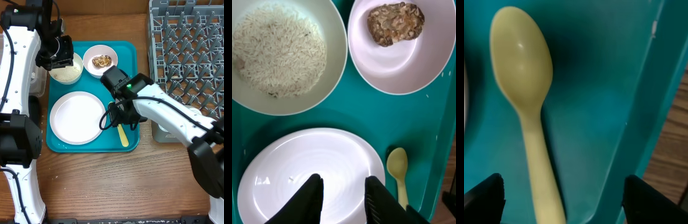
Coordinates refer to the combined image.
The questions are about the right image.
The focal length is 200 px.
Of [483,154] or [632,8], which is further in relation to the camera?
[483,154]

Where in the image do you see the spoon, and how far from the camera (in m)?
(524, 74), 0.104 m

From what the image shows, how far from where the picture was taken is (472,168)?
140 millimetres

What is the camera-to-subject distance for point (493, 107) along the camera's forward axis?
0.410ft

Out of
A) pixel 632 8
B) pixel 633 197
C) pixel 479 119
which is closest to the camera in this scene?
pixel 633 197

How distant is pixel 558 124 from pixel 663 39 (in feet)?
0.251

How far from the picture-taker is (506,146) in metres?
0.134

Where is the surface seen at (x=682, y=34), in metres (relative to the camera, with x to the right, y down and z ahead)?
(0.052, -0.038, 0.101)

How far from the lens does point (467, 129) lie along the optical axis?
0.428ft

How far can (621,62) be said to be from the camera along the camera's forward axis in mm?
117

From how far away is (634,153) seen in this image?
0.126m

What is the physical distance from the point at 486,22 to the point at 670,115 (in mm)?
123

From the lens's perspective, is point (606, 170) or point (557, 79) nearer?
point (557, 79)

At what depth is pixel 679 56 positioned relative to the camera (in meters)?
0.103

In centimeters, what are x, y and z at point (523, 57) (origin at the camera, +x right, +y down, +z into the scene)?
(-2.7, -2.8, 10.0)

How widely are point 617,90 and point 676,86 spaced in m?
0.031

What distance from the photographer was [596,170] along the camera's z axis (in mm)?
140

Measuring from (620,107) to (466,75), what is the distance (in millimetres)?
96
